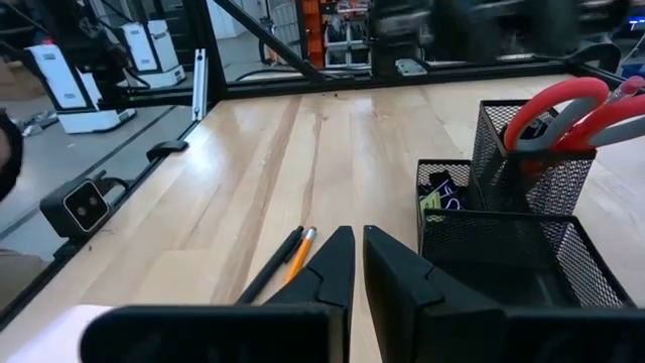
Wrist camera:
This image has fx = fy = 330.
**Question:** Give me the fingertip distance to the black pen. Report lengths in meters. Roughly is fine. Tell me briefly.
**Answer:** Straight-line range from the fingertips to the black pen: 0.19m.

**Question:** Before grasping the organizer at <542, 192>, should you move the gripper right?
**Answer:** yes

**Question:** What forward advance puts the fingertips level with the organizer at <542, 192> (meters)? Roughly is fine. Answer in a sentence.
**Answer:** Projected onto the approach axis, the distance from the fingertips to the organizer at <542, 192> comes to 0.11m.

**Question:** How much does the wrist need to advance for the fingertips to be even with the orange pencil (meters)? Roughly is fine. Answer in a sentence.
**Answer:** In the gripper's forward direction, the gap from the tips to the orange pencil measures 0.16m.

**Question:** Horizontal and vertical move so the jaws point at the orange pencil (meters)? Roughly is fine. Answer in a sentence.
**Answer:** The horizontal and vertical correction to target the orange pencil is 0.03m left and 0.10m down.

